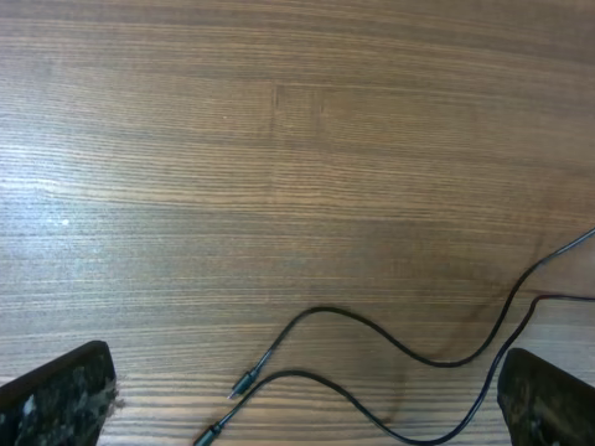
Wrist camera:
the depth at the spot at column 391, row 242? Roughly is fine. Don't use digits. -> Thirty-two centimetres
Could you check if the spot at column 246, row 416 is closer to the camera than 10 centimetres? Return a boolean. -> False
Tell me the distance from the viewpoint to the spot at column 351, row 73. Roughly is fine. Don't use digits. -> Thirty-three centimetres
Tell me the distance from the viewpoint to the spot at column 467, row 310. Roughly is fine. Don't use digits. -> Thirty-two centimetres
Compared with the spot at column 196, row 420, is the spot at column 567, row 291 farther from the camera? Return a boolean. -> True
